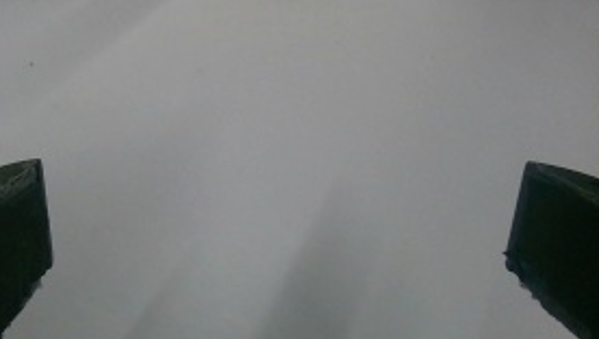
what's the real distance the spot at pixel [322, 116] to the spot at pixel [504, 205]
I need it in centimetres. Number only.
7.9

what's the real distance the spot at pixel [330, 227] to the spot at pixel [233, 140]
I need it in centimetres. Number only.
4.8

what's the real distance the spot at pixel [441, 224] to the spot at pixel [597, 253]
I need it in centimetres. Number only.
11.1

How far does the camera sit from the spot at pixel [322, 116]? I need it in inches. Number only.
7.8

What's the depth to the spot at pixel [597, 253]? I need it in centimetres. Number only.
7.2

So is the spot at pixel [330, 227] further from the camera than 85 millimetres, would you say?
Yes.

